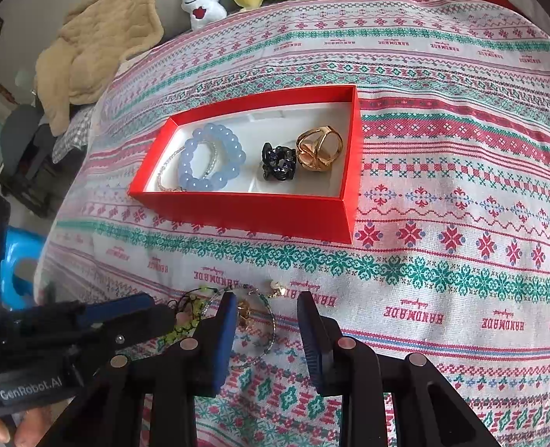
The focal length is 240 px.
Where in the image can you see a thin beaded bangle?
(267,337)

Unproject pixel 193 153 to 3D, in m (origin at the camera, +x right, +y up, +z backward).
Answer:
(-0.071, 0.062, -0.196)

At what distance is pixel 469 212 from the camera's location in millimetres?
120

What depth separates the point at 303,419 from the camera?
10.5 cm

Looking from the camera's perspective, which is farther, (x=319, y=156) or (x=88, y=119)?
(x=88, y=119)

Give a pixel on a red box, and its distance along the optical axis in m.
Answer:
(251,213), 0.148 m

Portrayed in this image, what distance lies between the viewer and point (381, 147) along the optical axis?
0.17 m

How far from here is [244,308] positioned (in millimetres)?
159

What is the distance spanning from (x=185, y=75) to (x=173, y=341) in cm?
41.8

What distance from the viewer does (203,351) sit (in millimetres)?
73

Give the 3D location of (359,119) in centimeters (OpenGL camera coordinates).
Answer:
(5.7, 7.2, -14.5)

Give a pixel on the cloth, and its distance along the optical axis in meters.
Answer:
(460,197), 0.127 meters

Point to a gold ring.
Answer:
(319, 147)

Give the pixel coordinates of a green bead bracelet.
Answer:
(184, 327)

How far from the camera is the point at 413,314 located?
11.5cm

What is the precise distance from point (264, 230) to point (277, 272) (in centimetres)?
3.2

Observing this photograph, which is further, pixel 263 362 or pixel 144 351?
pixel 144 351

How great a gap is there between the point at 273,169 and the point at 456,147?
14.5 cm

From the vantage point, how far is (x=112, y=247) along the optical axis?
0.23 m

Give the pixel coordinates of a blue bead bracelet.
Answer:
(211, 157)

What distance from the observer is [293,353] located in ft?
0.43

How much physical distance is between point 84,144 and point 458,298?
1024 millimetres

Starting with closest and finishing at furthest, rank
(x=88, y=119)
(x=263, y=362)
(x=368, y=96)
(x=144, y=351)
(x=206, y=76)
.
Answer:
1. (x=263, y=362)
2. (x=144, y=351)
3. (x=368, y=96)
4. (x=206, y=76)
5. (x=88, y=119)
